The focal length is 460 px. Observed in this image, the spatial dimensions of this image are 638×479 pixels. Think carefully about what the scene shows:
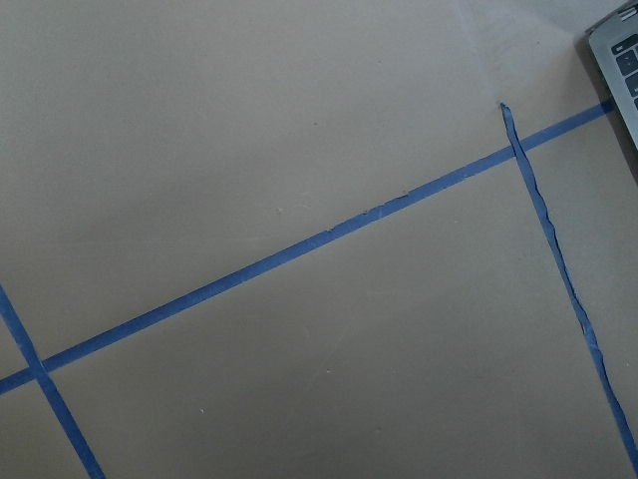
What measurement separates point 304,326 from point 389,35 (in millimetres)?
233

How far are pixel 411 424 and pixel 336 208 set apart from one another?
186mm

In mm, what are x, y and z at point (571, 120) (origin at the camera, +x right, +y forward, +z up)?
(206, 377, 99)

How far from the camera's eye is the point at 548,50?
1.219 ft

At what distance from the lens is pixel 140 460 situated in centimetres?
35.1

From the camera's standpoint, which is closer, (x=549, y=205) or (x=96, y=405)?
(x=96, y=405)

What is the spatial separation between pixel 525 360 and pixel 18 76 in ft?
1.456

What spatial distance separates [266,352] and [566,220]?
267 mm

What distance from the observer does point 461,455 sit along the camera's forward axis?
0.383 meters

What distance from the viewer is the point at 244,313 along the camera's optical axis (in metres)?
0.354

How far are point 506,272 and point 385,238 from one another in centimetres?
10.6

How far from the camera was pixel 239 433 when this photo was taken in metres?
0.359

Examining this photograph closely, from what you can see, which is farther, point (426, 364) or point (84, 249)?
point (426, 364)

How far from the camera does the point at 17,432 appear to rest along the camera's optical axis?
1.111 ft

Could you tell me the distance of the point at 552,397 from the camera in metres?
0.390

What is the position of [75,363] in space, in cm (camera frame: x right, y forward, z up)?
(-18.0, 34.1, -8.9)

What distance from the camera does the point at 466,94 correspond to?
365 mm

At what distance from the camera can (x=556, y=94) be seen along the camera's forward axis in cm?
37.5

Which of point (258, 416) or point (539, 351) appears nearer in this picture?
point (258, 416)

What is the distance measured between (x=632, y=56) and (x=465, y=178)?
16.6 centimetres

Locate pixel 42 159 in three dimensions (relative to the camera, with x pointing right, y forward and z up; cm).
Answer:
(-19.8, 33.0, 5.9)
